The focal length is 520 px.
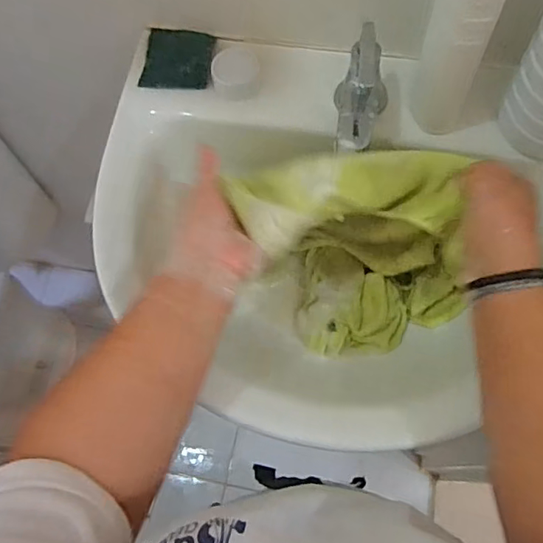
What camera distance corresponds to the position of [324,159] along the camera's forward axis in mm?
421

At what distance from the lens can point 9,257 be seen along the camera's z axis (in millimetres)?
982

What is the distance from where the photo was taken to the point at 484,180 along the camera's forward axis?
0.347 meters

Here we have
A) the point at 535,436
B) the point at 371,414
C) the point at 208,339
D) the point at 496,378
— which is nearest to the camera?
the point at 535,436

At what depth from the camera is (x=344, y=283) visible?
1.730 ft

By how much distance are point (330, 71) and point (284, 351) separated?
281 millimetres

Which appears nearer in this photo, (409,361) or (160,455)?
(160,455)

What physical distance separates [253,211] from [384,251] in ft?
0.542

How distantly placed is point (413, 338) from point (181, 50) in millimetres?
374

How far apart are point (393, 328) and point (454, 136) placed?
0.662ft

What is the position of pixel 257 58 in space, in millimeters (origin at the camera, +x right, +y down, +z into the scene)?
(-14, -211, 516)

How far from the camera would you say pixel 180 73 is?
525 mm

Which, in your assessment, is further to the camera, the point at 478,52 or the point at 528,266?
the point at 478,52

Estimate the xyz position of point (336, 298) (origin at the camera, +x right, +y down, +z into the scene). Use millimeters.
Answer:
(66, 27, 523)

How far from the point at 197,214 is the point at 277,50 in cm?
21.3

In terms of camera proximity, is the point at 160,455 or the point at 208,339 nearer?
the point at 160,455

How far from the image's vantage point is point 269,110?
521 millimetres

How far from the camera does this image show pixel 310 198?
16.19 inches

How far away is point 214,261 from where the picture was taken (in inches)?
15.12

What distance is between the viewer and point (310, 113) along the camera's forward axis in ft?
1.695

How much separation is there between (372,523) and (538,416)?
118mm

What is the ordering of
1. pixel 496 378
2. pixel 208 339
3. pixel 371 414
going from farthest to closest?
pixel 371 414
pixel 208 339
pixel 496 378

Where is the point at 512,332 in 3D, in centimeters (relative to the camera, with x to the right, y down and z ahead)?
(15.3, 3.9, 33.0)
